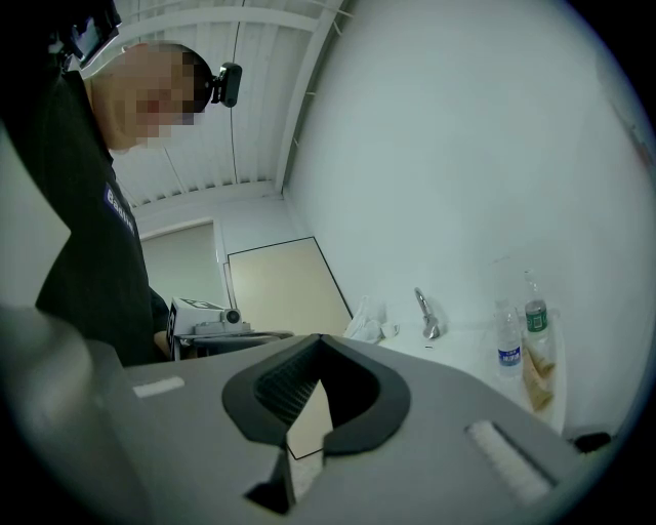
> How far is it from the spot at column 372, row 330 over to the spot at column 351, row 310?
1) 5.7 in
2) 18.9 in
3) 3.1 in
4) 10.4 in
2)
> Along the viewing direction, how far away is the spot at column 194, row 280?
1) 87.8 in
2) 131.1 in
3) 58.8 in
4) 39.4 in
3)
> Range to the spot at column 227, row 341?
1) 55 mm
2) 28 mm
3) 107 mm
3)
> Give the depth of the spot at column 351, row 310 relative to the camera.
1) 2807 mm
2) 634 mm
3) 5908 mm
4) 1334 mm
4)
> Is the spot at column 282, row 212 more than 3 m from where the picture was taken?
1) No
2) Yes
1)
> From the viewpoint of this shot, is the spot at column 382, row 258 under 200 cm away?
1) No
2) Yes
2)
